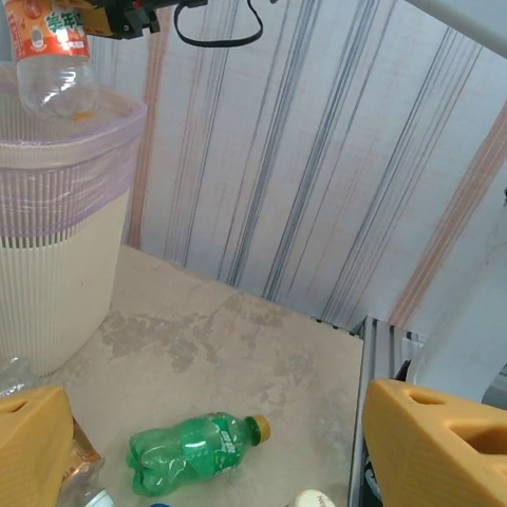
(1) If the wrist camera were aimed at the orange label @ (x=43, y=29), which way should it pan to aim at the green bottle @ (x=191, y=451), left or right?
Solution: right
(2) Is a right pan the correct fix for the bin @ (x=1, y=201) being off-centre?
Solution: no
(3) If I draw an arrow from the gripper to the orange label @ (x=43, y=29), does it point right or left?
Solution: left
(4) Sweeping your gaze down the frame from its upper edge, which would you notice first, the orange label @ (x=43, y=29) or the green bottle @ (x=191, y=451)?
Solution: the orange label
